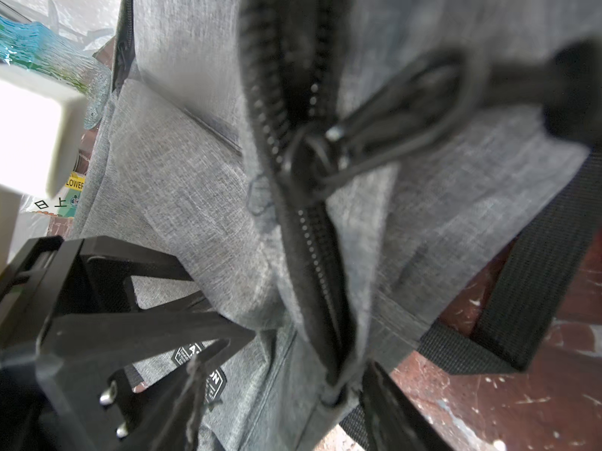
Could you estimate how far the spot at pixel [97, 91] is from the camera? Measured from the camera, the spot at pixel [97, 91] is 43.7 cm away.
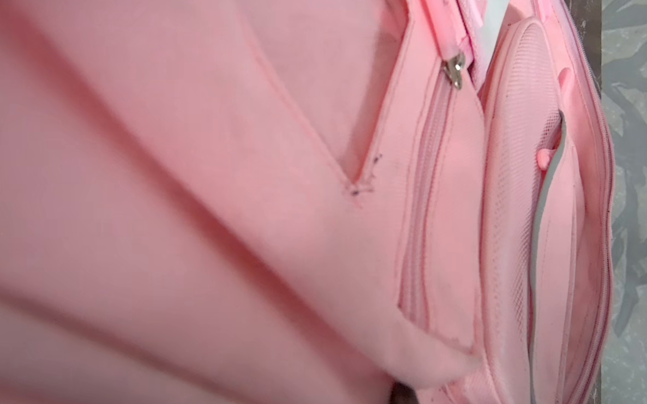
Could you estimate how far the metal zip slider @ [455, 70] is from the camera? Measured from the camera, the metal zip slider @ [455, 70] is 11.0 cm away.
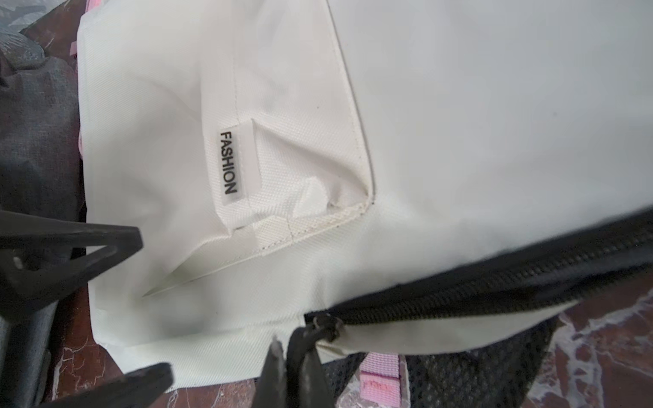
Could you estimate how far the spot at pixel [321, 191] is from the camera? Measured from the camera, the spot at pixel [321, 191] is 11.5 cm away.
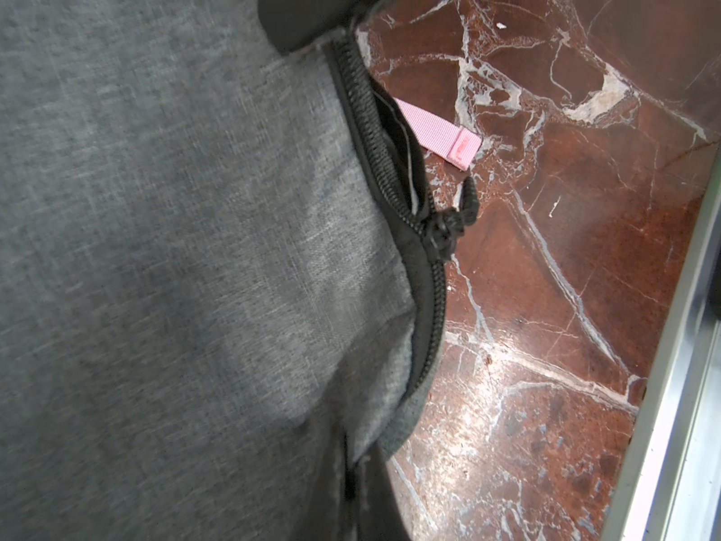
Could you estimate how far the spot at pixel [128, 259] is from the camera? Measured from the camera, the spot at pixel [128, 259] is 8.8 cm away.
